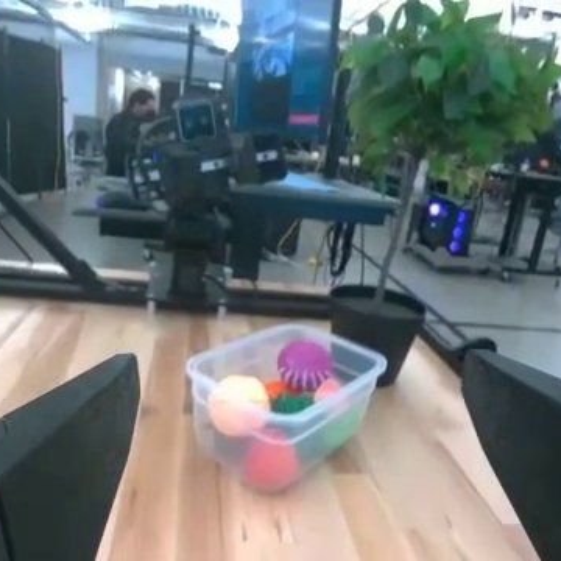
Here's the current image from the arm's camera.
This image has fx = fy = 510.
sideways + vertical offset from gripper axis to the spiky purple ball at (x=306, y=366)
Go 1.5 inches right and 7.6 inches down.
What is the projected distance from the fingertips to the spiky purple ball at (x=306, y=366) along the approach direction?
13.2 inches ahead.
